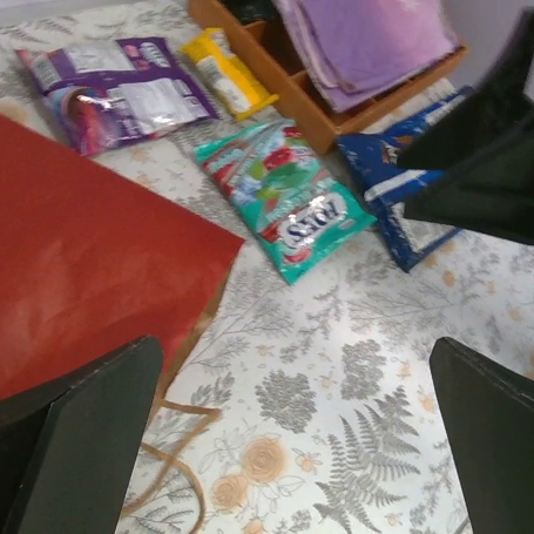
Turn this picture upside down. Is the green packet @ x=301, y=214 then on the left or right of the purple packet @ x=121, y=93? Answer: left
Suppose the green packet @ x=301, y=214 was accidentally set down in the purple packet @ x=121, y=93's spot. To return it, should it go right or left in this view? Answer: right
